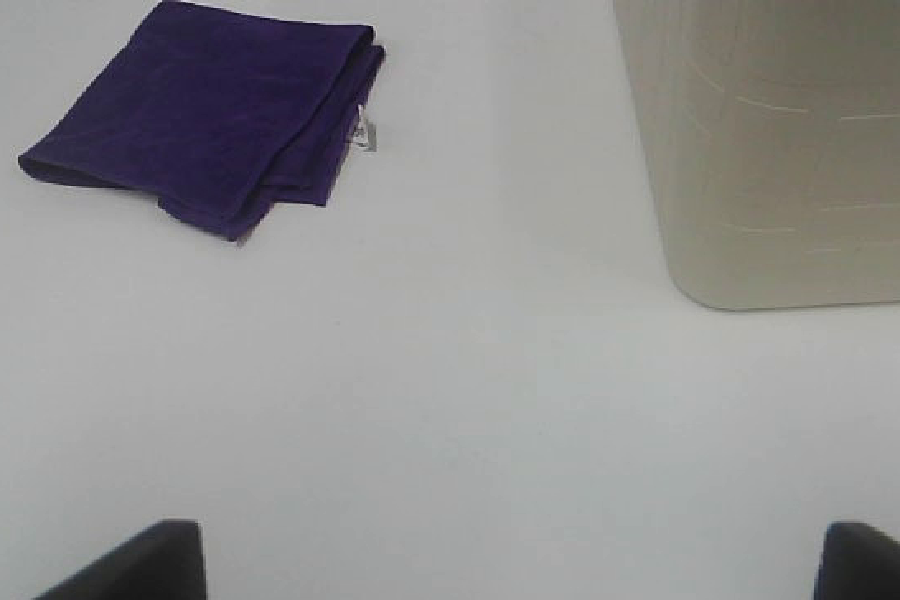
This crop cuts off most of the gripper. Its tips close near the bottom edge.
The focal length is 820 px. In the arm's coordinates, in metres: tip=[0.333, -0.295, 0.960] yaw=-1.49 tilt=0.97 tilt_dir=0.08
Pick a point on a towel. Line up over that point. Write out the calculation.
Towel: at (223, 111)
Going straight down, the gripper lands: below the image
Error right in the image ≈ -0.159 m
Error up in the image ≈ 0.352 m
Image right, in the arm's axes = (cos(yaw), sin(yaw)) = (cos(-1.49), sin(-1.49)) = (0.081, -0.997)
Image up, in the arm's axes = (-sin(yaw), cos(yaw)) = (0.997, 0.081)
Move = error right * image right + error up * image up = -0.159 * (0.081, -0.997) + 0.352 * (0.997, 0.081) = (0.338, 0.187) m
Goal = tip + move = (0.333, -0.295) + (0.338, 0.187) = (0.671, -0.108) m
Distance to move = sqrt(0.338^2 + 0.187^2) = 0.386 m
Lined up before the move (within 0.02 m)? 0.386 >= 0.02, so no
